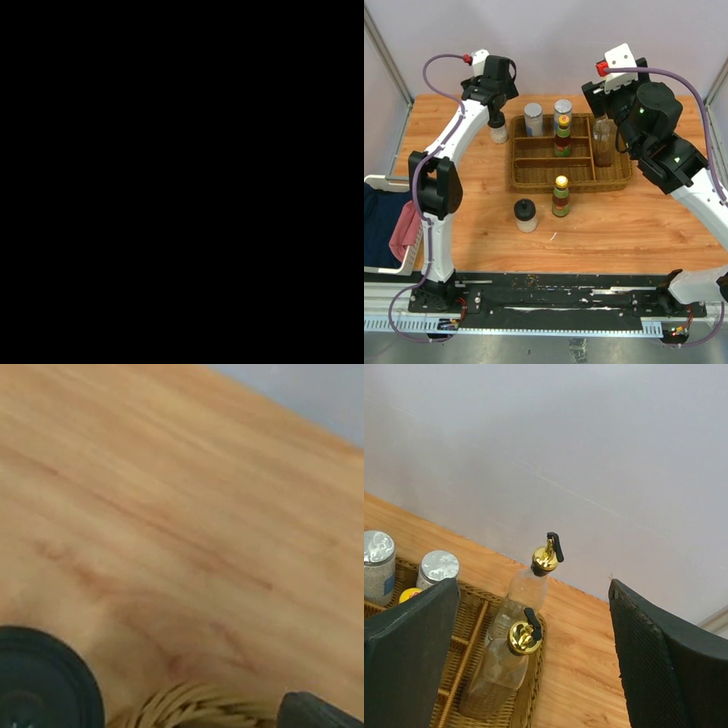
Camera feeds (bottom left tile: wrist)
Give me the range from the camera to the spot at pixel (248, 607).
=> roughly 37.1 cm
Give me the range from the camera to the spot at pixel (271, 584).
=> roughly 37.8 cm
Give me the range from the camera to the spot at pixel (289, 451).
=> roughly 39.8 cm
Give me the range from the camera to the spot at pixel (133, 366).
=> roughly 38.4 cm
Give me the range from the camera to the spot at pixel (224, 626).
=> roughly 36.5 cm
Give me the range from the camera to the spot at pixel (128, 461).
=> roughly 37.0 cm
